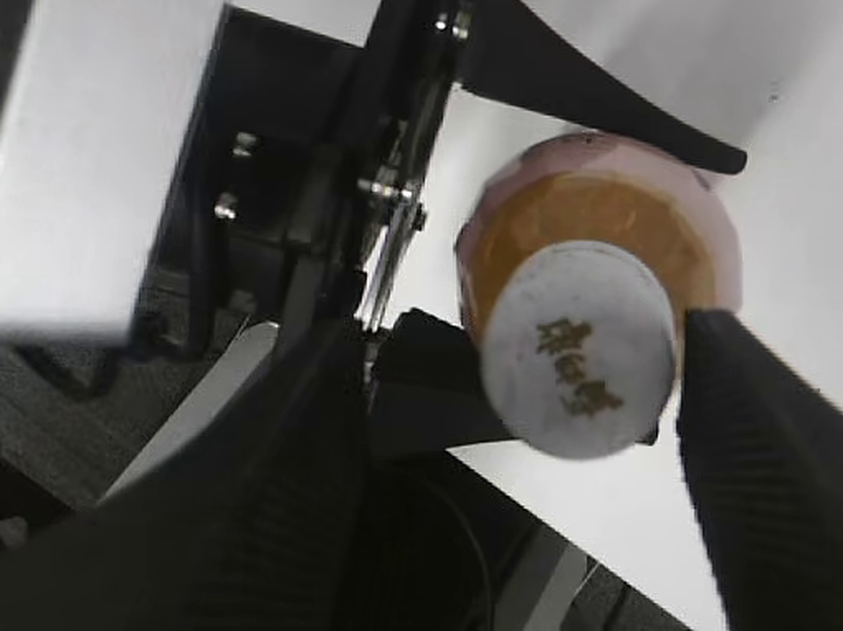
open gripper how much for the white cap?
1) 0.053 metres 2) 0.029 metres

2

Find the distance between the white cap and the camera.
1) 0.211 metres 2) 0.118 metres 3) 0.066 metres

2

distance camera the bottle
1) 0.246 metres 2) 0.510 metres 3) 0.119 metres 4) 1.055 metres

3

